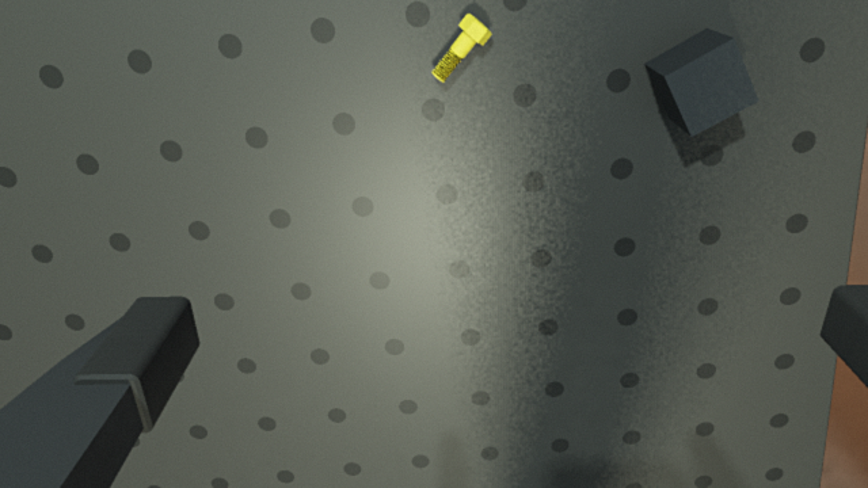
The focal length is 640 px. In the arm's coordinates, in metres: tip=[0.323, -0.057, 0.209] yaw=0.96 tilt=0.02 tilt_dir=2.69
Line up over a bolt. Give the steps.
Bolt: at (461, 46)
Where the gripper would land: (465, 67)
Offset right in the picture ≈ -0.002 m
Offset up in the picture ≈ 0.012 m
Picture right, in the arm's axes = (cos(yaw), sin(yaw)) = (cos(0.96), sin(0.96)) = (0.574, 0.819)
Picture up, in the arm's axes = (-sin(yaw), cos(yaw)) = (-0.819, 0.574)
Move = offset right × picture right + offset up × picture up = -0.002 × (0.574, 0.819) + 0.012 × (-0.819, 0.574) = (-0.011, 0.005) m
Goal = tip + move = (0.323, -0.057) + (-0.011, 0.005) = (0.312, -0.052) m
Distance to move = √((-0.011)² + 0.005²) = 0.012 m
Already lined up (within 0.02 m)? 0.012 < 0.02, so yes
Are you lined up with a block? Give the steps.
Block: at (701, 82)
Where the gripper would land: (465, 67)
Offset right in the picture ≈ 0.101 m
Offset up in the picture ≈ -0.003 m
Picture right, in the arm's axes = (cos(yaw), sin(yaw)) = (cos(0.96), sin(0.96)) = (0.574, 0.819)
Picture up, in the arm's axes = (-sin(yaw), cos(yaw)) = (-0.819, 0.574)
Move = offset right × picture right + offset up × picture up = 0.101 × (0.574, 0.819) + (-0.003) × (-0.819, 0.574) = (0.060, 0.081) m
Goal = tip + move = (0.323, -0.057) + (0.060, 0.081) = (0.383, 0.024) m
Distance to move = √(0.060² + 0.081²) = 0.101 m
Lined up (within 0.02 m)? 0.101 ≥ 0.02, so no
